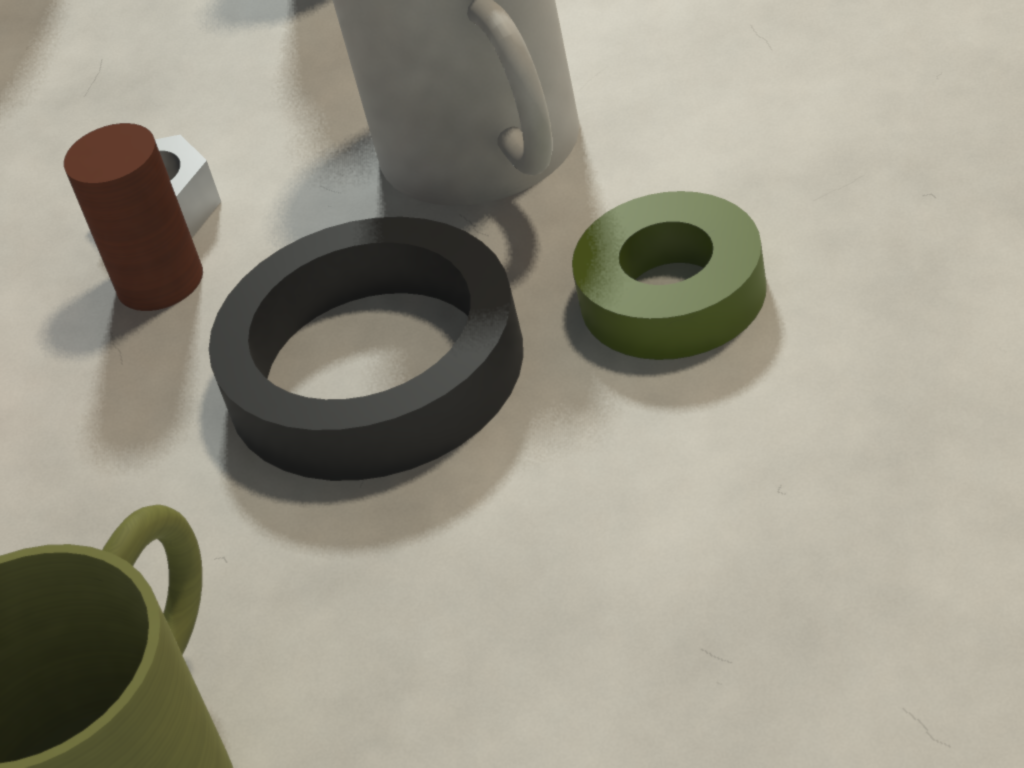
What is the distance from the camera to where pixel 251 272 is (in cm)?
73.5

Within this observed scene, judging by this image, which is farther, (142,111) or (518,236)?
(142,111)

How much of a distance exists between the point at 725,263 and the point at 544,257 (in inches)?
3.01

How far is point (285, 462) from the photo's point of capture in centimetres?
69.2

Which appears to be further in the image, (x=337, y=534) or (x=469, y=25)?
(x=469, y=25)

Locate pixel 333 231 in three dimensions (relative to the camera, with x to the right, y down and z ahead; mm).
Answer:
(-62, -53, 743)

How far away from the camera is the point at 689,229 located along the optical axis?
0.721 meters

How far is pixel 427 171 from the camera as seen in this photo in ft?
2.529

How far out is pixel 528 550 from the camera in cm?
65.3

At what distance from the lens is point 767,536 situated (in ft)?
2.098

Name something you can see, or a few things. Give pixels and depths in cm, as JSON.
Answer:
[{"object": "mug", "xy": [462, 94], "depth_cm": 74.3}]

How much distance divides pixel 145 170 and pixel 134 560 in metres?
0.185

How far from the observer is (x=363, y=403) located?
67.7cm

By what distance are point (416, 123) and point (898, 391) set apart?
0.660 feet

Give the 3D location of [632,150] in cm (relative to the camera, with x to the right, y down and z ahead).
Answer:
(4.5, -8.6, 78.4)

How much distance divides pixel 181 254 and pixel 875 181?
24.8 cm

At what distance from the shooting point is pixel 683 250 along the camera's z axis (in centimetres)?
73.0

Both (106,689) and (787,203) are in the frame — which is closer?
(106,689)
